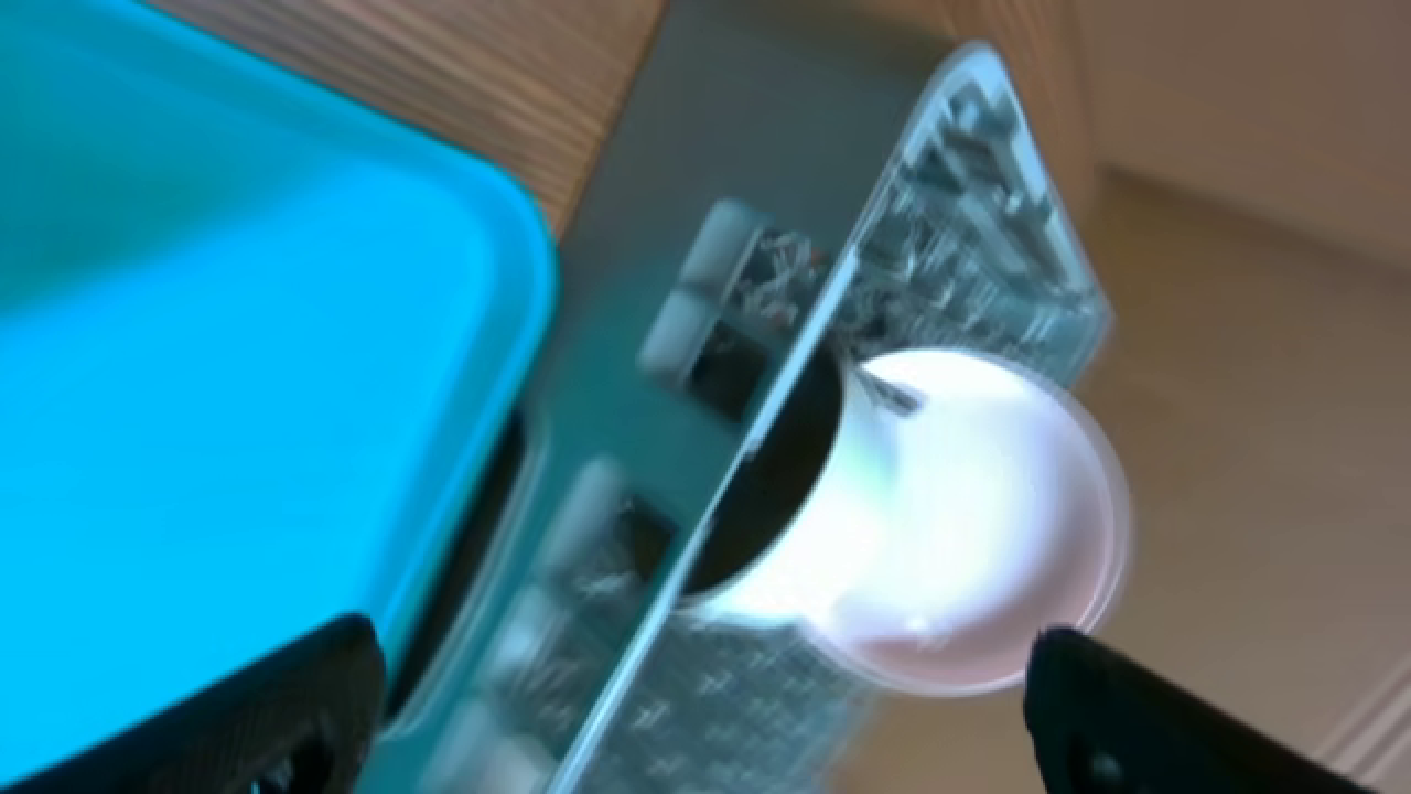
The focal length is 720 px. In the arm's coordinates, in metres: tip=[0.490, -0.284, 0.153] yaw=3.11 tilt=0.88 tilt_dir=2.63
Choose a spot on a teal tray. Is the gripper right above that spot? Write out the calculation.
Teal tray: at (276, 265)
Spot straight below the gripper: (218, 205)
Error right in the image ≈ 0.006 m
Error up in the image ≈ -0.021 m
Image right, in the arm's axes = (cos(yaw), sin(yaw)) = (cos(3.11), sin(3.11)) = (-1.000, 0.032)
Image up, in the arm's axes = (-sin(yaw), cos(yaw)) = (-0.032, -1.000)
Move = error right × image right + error up × image up = 0.006 × (-1.000, 0.032) + (-0.021) × (-0.032, -1.000) = (-0.005, 0.021) m
Goal = tip + move = (0.490, -0.284) + (-0.005, 0.021) = (0.485, -0.263) m
Distance to move = √((-0.005)² + 0.021²) = 0.022 m
Lined up (within 0.02 m)? 0.022 ≥ 0.02, so no
